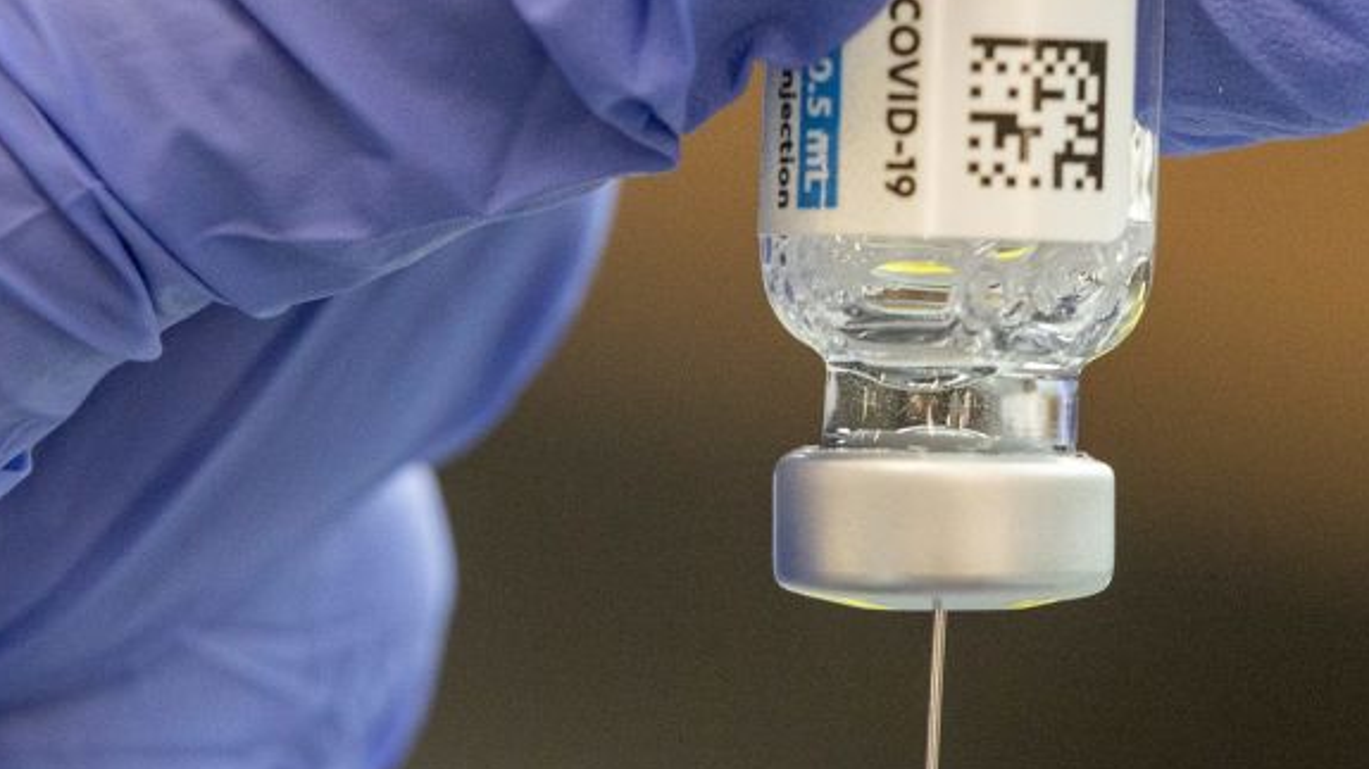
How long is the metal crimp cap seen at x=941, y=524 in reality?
0.013 metres
